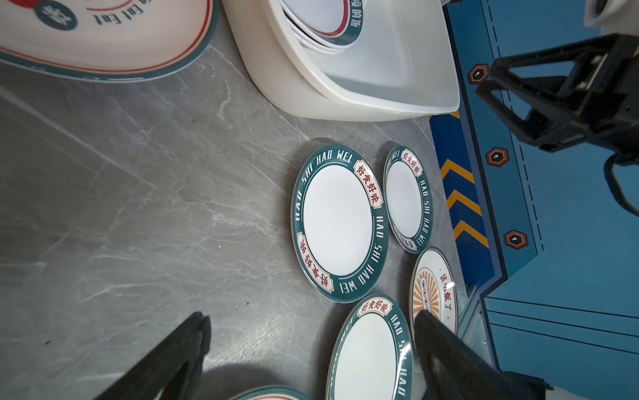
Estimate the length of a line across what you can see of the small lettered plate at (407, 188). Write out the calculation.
Real size: about 18.4 cm
Edges: (399, 146), (419, 252)
Size in pixels = sqrt((419 - 399)^2 + (252 - 146)^2) = 108 px
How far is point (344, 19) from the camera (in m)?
0.32
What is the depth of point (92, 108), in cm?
15.3
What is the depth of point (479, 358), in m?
0.07
